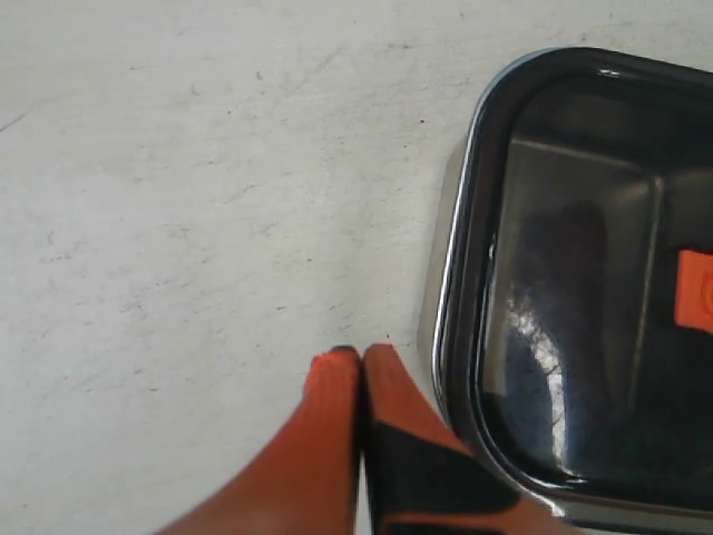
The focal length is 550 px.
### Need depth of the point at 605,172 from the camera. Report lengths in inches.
9.9 inches

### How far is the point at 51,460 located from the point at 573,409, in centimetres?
21.0 centimetres

